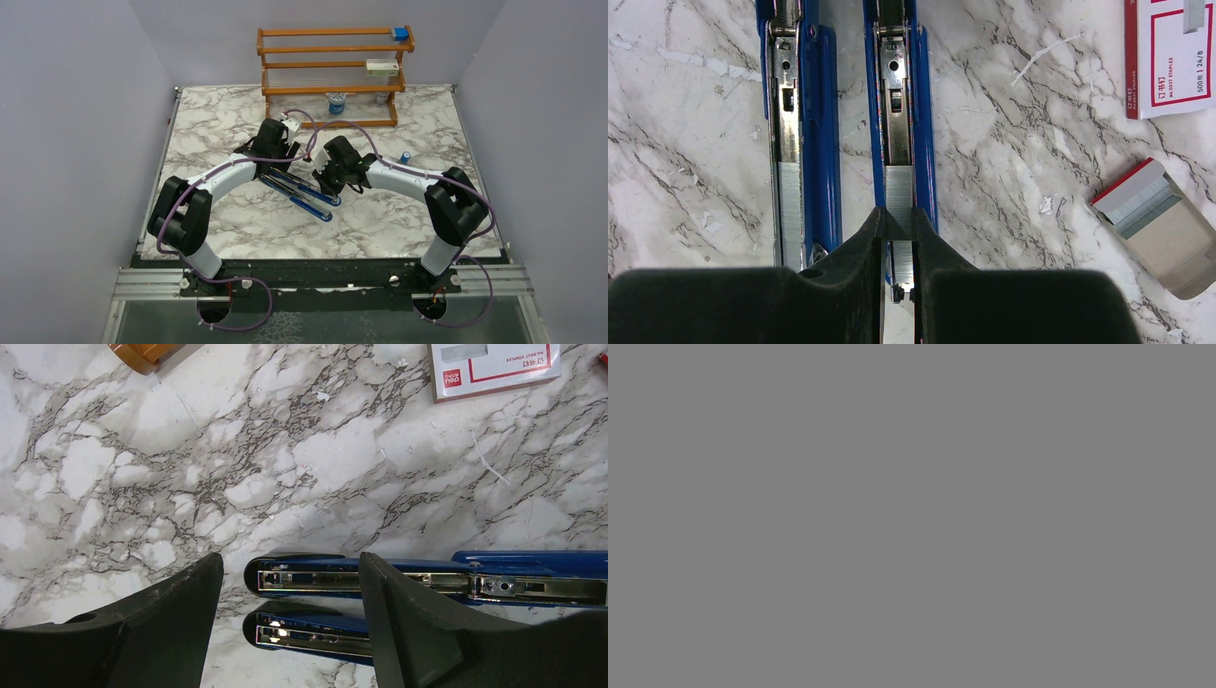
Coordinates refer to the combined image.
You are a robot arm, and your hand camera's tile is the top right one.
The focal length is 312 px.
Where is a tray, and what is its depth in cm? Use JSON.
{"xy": [1160, 222], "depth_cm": 17.5}
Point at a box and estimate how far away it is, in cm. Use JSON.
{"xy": [1174, 57], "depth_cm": 14.7}
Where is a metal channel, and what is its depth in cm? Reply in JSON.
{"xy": [895, 108], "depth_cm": 14.7}
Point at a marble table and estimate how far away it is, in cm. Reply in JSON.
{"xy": [1010, 143], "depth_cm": 17.2}
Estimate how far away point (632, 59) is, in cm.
17.4
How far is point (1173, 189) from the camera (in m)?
0.164
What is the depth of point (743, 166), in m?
0.185
